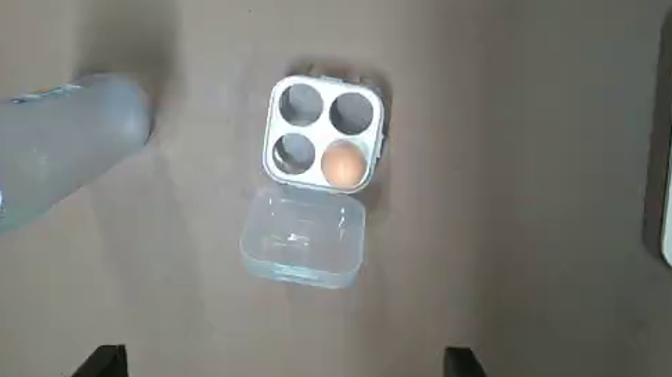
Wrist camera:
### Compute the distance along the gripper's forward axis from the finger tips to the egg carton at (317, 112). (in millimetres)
363

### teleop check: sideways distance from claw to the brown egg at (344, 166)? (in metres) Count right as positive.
+0.027

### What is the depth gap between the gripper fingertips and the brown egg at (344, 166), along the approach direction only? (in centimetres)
32.9

